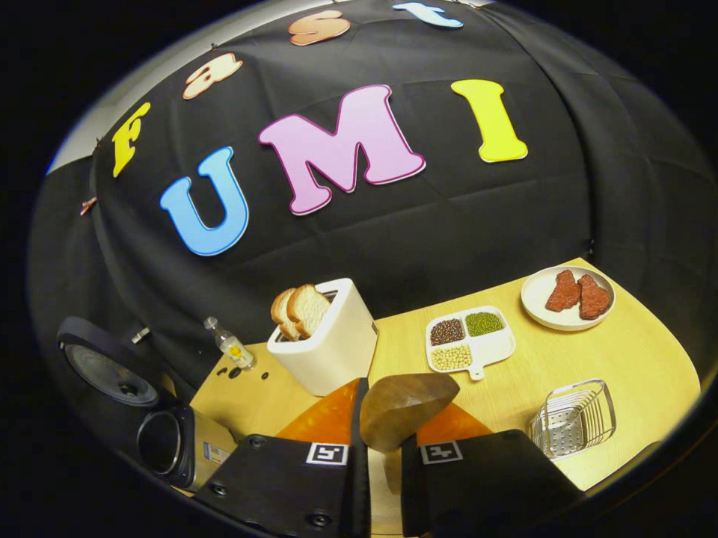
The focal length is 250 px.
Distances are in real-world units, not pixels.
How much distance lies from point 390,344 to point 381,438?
424mm

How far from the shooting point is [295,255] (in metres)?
0.613

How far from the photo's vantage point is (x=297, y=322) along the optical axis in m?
0.354

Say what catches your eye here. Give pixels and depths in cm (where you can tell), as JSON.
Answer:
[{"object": "wooden spoon", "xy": [408, 409], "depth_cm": 7.3}, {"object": "table", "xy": [640, 359]}, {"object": "holder", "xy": [574, 418]}]

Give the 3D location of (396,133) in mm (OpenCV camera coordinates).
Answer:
(81, -367, 479)

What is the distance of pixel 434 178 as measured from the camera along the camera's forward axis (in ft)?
1.713

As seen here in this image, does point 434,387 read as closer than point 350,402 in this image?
Yes

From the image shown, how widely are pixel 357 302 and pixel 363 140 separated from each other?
41.7 cm

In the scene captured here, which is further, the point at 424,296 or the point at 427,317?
the point at 424,296

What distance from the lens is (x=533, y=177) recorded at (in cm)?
49.3

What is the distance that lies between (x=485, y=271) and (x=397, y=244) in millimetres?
270

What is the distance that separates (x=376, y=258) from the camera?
0.608m

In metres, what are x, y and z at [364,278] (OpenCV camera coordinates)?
(0.015, 0.028, 0.632)

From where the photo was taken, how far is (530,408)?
0.690ft

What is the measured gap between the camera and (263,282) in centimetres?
64.9

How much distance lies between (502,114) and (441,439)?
2.473 ft

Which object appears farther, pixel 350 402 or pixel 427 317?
pixel 427 317

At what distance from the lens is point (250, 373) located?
54.5 centimetres
